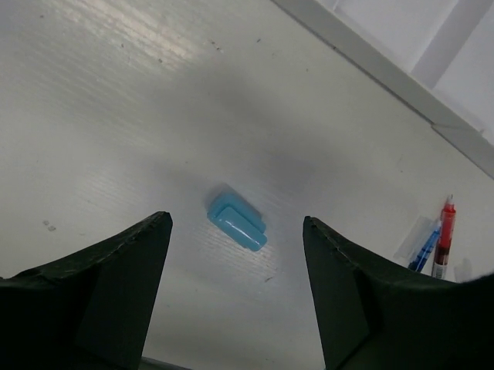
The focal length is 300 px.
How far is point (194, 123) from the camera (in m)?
0.196
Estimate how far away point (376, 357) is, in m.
0.069
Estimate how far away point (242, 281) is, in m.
0.243
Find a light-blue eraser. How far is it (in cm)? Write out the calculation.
Position in the image: (230, 213)
Opposite edges: (215, 200), (266, 243)
Span in pixels = √((266 − 215)² + (243 − 200)²) = 67 px
True span ≈ 4.7 cm
Distance = focal length × true span ÷ span in pixels = 300 × 4.7 ÷ 67 = 21.0 cm
